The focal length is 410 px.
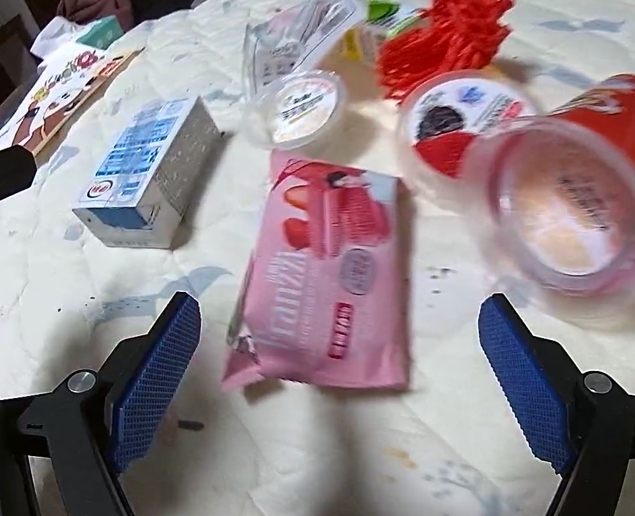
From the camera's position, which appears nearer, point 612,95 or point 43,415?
point 43,415

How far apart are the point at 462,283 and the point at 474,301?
1.1cm

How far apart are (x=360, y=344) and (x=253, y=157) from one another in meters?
0.169

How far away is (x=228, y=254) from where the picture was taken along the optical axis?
0.233 meters

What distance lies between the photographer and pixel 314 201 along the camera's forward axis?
18.3 centimetres

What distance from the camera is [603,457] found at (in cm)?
5.3

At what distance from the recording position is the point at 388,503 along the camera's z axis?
0.138m

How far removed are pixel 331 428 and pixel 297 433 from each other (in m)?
0.015

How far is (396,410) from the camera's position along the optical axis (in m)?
0.160

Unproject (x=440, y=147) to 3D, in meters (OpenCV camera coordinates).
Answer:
(0.065, -0.058, 0.203)

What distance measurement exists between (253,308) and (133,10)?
1.858 m

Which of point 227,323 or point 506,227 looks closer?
point 506,227

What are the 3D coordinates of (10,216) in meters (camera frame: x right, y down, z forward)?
(-0.338, -0.029, 0.353)

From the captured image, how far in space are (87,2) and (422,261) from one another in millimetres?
1876

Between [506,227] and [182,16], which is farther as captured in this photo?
[182,16]

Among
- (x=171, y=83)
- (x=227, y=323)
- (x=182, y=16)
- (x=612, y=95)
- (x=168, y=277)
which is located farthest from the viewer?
(x=182, y=16)

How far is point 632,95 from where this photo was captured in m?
0.131

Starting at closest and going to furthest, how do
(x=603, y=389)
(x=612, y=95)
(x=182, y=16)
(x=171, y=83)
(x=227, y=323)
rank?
(x=603, y=389) → (x=612, y=95) → (x=227, y=323) → (x=171, y=83) → (x=182, y=16)

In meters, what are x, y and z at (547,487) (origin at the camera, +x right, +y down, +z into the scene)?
(0.085, 0.094, 0.121)

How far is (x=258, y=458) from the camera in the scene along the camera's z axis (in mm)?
163

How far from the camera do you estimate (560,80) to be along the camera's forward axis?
0.780 feet

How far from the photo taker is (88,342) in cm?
22.4

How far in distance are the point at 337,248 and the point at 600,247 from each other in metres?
0.111
